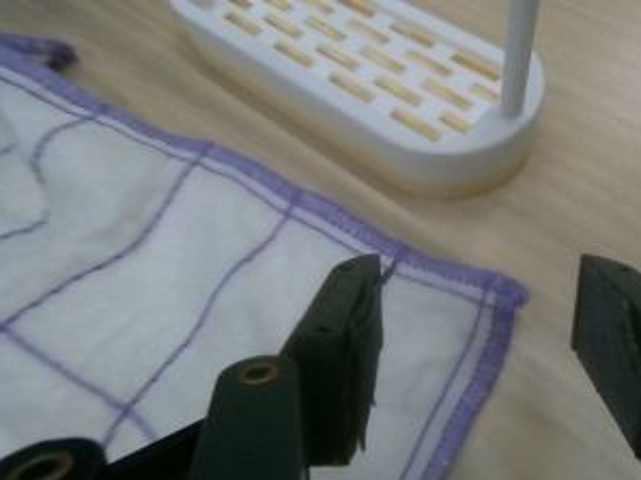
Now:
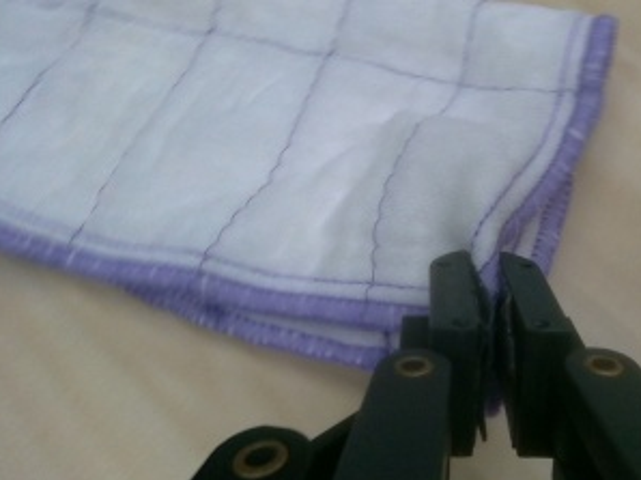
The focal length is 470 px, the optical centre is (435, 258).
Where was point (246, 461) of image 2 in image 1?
on the gripper
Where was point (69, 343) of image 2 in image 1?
out of view
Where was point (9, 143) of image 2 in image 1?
out of view
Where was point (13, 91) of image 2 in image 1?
out of view
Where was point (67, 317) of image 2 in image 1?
out of view
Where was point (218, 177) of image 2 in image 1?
out of view
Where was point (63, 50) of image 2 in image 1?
out of view
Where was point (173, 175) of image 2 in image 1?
out of view
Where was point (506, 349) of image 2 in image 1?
on the gripper
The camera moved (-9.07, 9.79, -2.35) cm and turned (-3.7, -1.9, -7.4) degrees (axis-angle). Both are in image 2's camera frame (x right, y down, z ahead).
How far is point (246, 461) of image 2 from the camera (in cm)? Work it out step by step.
Match in image 1: it moves with the camera, so can't triangulate
Depth ≈ 5.3 cm
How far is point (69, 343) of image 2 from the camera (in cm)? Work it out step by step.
Match in image 1: out of view, so can't triangulate
Depth ≈ 13.0 cm
